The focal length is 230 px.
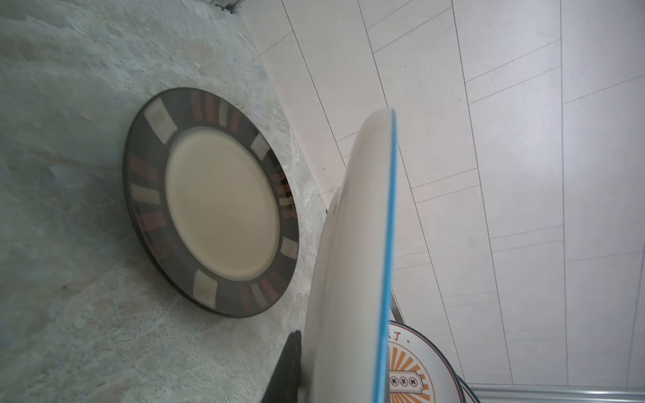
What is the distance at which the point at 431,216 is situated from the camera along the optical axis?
540mm

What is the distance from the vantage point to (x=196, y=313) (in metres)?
0.195

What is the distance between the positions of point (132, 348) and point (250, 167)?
0.203 m

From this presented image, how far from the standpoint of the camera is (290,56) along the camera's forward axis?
1.483 feet

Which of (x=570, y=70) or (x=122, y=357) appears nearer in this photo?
(x=122, y=357)

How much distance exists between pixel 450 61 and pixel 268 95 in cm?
33.2

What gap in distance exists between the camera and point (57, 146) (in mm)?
141

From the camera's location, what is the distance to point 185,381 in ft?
0.571

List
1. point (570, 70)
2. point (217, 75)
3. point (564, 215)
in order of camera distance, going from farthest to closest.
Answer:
1. point (564, 215)
2. point (570, 70)
3. point (217, 75)

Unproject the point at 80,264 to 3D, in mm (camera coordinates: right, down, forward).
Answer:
(-142, 28, 138)

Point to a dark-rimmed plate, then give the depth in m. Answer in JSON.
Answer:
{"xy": [216, 202], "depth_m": 0.227}

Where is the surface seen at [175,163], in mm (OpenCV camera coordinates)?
(-116, -41, 192)

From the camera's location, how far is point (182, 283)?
0.539ft

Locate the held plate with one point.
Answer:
(356, 261)

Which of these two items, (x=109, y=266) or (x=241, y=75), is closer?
(x=109, y=266)

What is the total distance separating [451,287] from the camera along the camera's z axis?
620 mm

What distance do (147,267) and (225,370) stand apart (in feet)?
0.369

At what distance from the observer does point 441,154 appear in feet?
1.549

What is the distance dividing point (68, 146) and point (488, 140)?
59.1 centimetres
